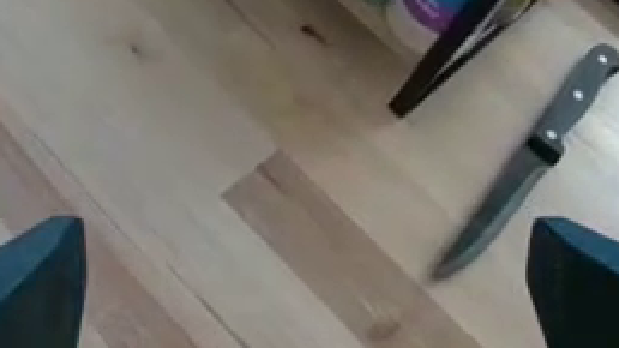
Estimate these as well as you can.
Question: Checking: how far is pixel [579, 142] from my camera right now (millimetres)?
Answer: I'd estimate 464 millimetres.

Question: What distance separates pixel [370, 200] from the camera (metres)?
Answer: Approximately 0.400 metres.

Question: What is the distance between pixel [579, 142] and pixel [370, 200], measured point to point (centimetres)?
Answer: About 14.4 centimetres.

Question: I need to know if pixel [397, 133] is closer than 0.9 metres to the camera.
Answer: Yep.

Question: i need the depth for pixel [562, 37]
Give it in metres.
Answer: Pixel [562, 37] sits about 0.503 metres away.

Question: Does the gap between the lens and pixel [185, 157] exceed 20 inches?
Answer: Nope.

